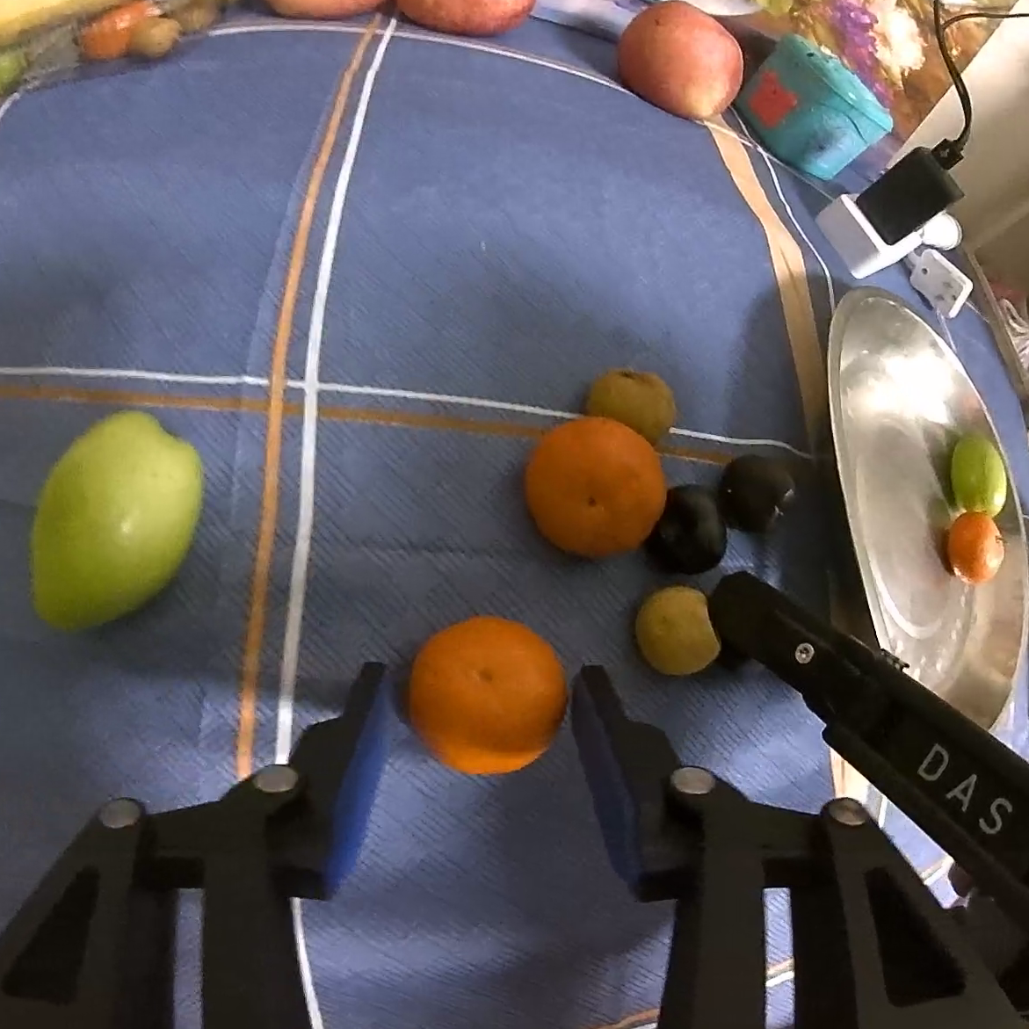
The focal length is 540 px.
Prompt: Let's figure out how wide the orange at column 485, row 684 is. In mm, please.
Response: 34 millimeters

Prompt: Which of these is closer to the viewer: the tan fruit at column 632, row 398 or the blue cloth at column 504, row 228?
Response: the tan fruit

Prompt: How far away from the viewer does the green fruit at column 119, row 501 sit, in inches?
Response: 3.7 inches

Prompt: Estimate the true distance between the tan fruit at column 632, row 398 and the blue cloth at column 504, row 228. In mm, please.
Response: 82 millimeters

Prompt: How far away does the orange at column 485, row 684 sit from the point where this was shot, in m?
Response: 0.108 meters

